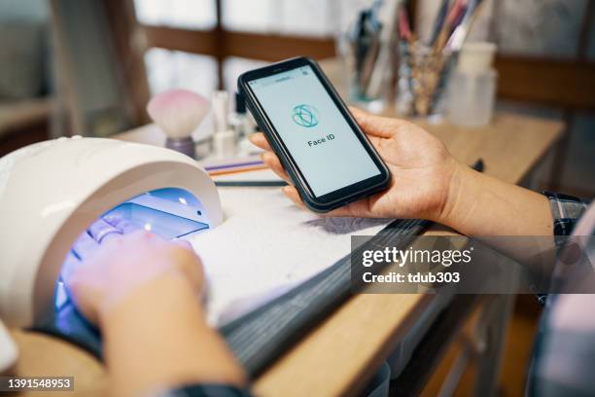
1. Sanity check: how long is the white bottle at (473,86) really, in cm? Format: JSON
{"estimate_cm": 11.4}
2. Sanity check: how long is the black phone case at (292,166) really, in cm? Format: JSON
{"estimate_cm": 14.6}
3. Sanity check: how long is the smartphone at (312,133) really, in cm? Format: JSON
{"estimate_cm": 14.8}
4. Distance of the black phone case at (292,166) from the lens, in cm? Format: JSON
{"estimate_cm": 62.3}
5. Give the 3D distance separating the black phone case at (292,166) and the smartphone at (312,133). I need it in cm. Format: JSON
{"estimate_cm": 4.4}
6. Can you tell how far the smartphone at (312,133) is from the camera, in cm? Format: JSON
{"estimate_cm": 64.8}
